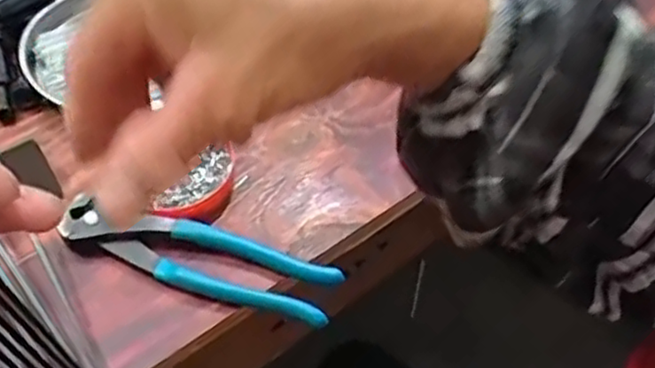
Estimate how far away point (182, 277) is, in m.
0.396
